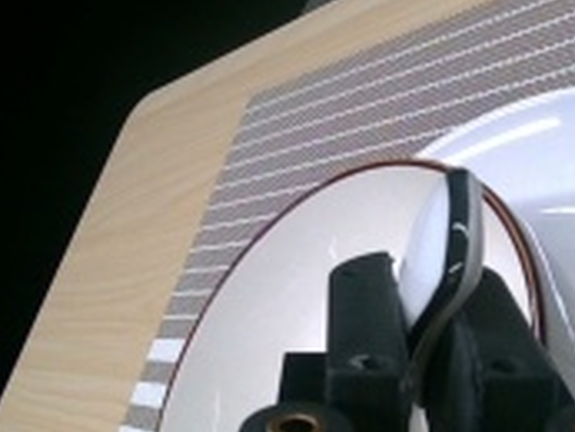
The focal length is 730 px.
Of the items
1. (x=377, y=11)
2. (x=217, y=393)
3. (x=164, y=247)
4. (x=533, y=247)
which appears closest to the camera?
(x=533, y=247)

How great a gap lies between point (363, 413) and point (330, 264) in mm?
116

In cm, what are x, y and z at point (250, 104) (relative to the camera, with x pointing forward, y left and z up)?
(42.7, 2.1, 6.4)

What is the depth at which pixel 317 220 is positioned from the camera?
0.191 metres

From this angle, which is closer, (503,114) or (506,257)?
(506,257)

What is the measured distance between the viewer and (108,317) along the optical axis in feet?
1.416

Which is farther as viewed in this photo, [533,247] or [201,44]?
[201,44]

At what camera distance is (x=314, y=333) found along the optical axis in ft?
0.636

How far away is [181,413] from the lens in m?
0.195

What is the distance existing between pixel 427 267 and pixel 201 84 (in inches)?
16.91

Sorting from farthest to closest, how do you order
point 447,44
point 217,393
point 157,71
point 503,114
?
point 157,71, point 447,44, point 503,114, point 217,393

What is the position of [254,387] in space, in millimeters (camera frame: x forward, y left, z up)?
(195, 9, -46)

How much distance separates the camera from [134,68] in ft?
4.053

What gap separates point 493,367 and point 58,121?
1145 millimetres

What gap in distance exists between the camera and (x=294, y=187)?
342 mm

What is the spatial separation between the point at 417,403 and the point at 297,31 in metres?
0.360

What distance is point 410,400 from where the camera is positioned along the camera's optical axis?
0.258 ft

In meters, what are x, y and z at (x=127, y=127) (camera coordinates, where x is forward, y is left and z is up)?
(0.577, 0.124, 0.068)

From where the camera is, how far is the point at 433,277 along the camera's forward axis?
0.288 feet

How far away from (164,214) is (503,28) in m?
0.237

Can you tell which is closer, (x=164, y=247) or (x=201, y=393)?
(x=201, y=393)

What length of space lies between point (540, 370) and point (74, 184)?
114.0cm

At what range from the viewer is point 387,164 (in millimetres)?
175
